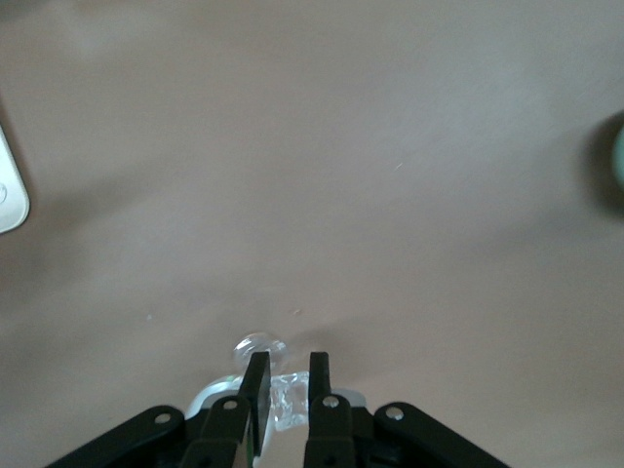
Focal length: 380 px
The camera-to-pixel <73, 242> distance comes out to 48.8cm.
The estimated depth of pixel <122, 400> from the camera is 50.4cm.
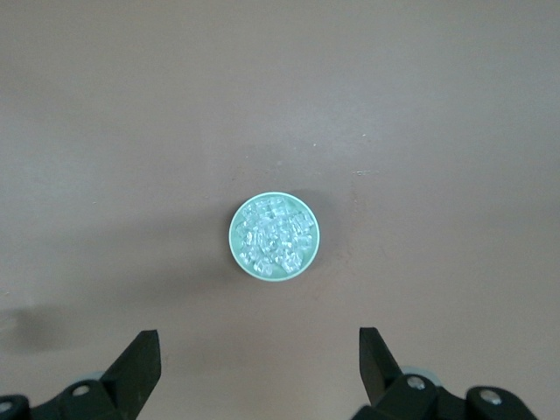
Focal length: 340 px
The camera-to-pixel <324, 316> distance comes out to 57.5cm.
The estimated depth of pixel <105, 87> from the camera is 52.3cm.
